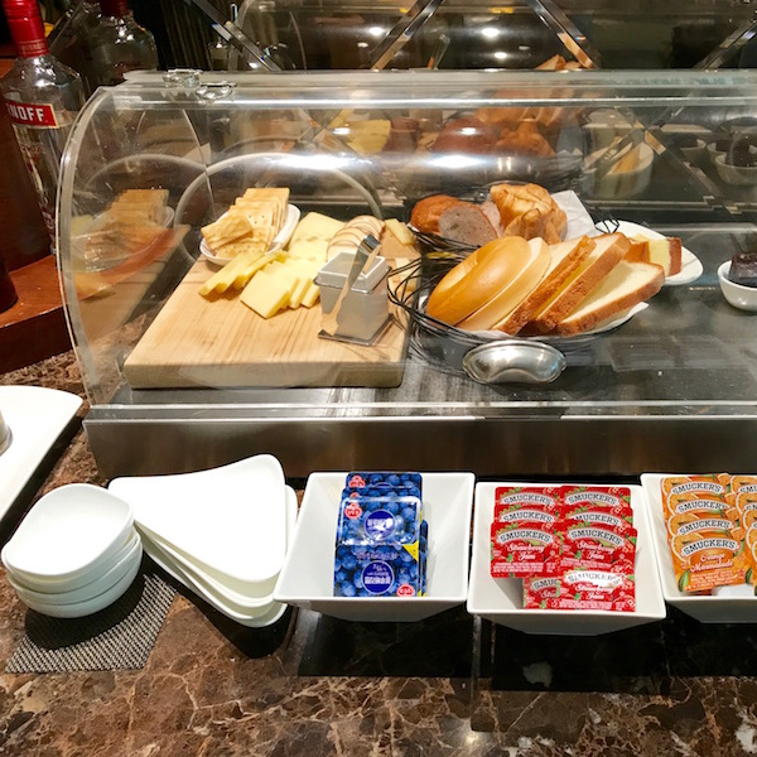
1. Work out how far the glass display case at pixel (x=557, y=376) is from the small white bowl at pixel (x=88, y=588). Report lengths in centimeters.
36.2 cm
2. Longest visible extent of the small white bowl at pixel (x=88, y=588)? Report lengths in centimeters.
8.3 cm
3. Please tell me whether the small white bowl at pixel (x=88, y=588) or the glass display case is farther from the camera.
the glass display case
